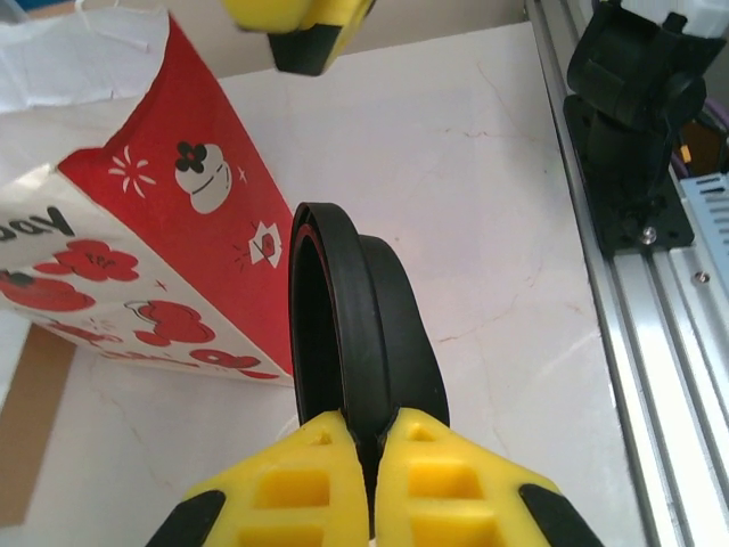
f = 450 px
Give me the depth of the point at x=88, y=280. Measure in centimeters.
about 23.9 cm

The point at x=189, y=143 or the point at x=504, y=58: which one is nearer the camera?
the point at x=189, y=143

For the point at x=66, y=421 and the point at x=257, y=139, whose distance to the camera is larger?
the point at x=257, y=139

